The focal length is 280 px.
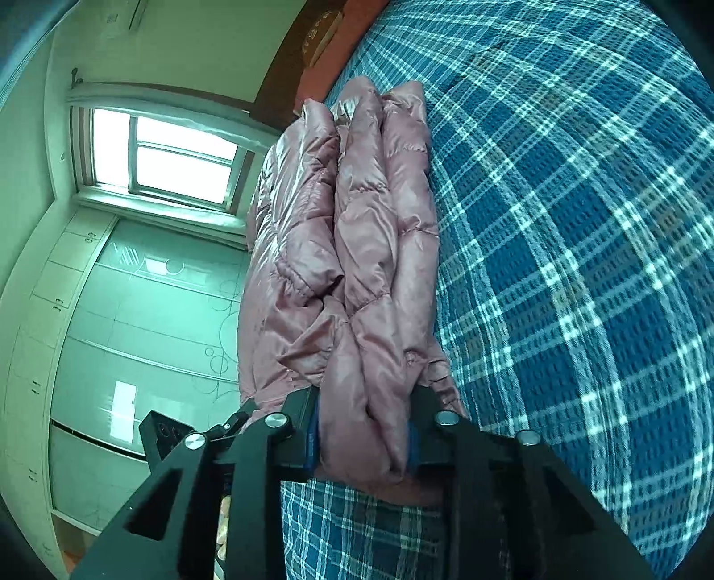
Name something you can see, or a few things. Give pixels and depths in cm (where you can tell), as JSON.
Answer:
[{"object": "plaid cover", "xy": [580, 267], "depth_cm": 7.9}, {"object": "window", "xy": [165, 156]}, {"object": "jacket", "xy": [348, 250], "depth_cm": 11.9}]

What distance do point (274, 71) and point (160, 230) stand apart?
1948 mm

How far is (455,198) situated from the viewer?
15.2 centimetres

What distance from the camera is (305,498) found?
8.78 inches

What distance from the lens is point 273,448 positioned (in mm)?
70

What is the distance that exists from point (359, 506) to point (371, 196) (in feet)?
0.653

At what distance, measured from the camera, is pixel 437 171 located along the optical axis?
0.563 feet

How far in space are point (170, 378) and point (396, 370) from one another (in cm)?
231.5

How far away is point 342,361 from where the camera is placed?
0.095m

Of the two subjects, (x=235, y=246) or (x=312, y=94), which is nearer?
(x=312, y=94)

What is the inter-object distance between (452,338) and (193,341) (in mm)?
2356

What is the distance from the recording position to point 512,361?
0.324 ft

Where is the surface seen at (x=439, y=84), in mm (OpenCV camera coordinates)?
(75, -200, 192)

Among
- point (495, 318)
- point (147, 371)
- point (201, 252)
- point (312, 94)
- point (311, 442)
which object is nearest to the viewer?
point (311, 442)

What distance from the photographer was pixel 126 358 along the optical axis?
5.137 ft

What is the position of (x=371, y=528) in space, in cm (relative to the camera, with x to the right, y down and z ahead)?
(0.8, 15.3, 13.4)

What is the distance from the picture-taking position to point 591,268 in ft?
0.246

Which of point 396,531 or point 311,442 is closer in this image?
point 311,442
